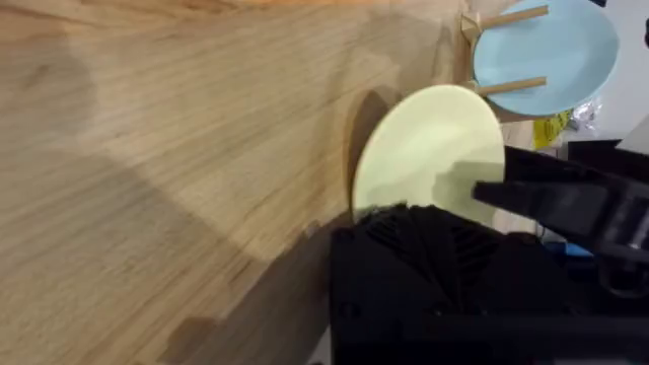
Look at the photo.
Find the distance between the surface at (451, 21) and the dish rack seen at (504, 17). Use m. Answer in JSON.

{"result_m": 0.058}

Is the distance from the camera to the surface at (319, 17) greater than the distance to the dish rack seen at (504, 17)? Answer in JSON.

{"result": false}

Is the surface at (570, 141) further away from the camera than the surface at (433, 52)? Answer in JSON.

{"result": true}

Please give distance of the surface at (298, 158) from the surface at (191, 82). Use m. Answer in JSON.

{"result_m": 0.056}

Can you tell how far the surface at (443, 62) is from the camera, in m? Answer in JSON.

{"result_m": 0.314}

